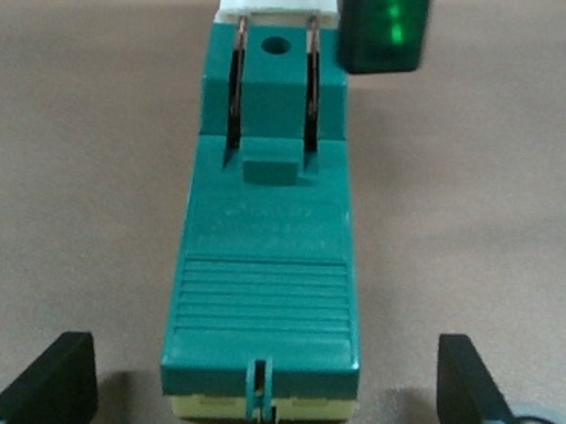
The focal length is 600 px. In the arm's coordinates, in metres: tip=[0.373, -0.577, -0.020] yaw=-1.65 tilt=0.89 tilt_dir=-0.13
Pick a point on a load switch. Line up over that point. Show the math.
Load switch: at (266, 231)
Going straight down, the gripper lands at: (267, 368)
Offset right in the picture ≈ -0.001 m
Offset up in the picture ≈ 0.018 m
Picture right, in the arm's axes = (cos(yaw), sin(yaw)) = (cos(-1.65), sin(-1.65)) = (-0.079, -0.997)
Picture up, in the arm's axes = (-sin(yaw), cos(yaw)) = (0.997, -0.079)
Move = offset right * picture right + offset up * picture up = -0.001 * (-0.079, -0.997) + 0.018 * (0.997, -0.079) = (0.018, 0.000) m
Goal = tip + move = (0.373, -0.577) + (0.018, 0.000) = (0.391, -0.577) m
Distance to move = sqrt(0.018^2 + 0.000^2) = 0.018 m
Lined up before moving (within 0.02 m)? 0.018 < 0.02, so yes
